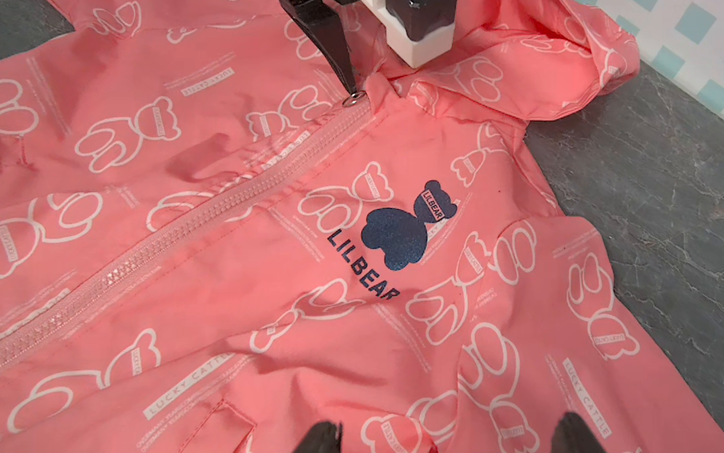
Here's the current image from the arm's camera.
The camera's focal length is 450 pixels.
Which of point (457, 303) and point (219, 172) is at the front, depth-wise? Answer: Point (457, 303).
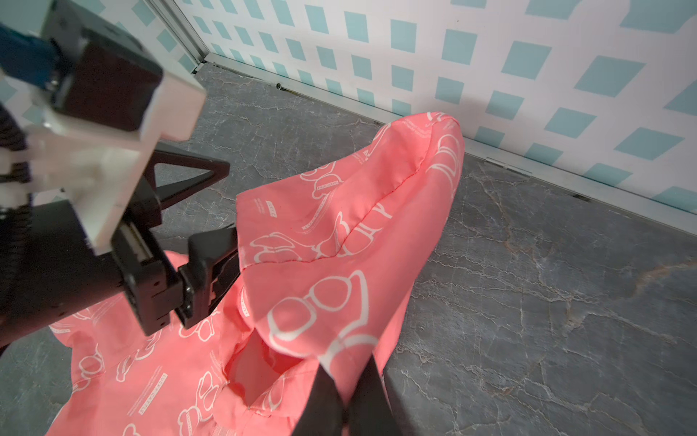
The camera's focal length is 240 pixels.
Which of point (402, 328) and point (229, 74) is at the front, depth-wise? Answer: Point (402, 328).
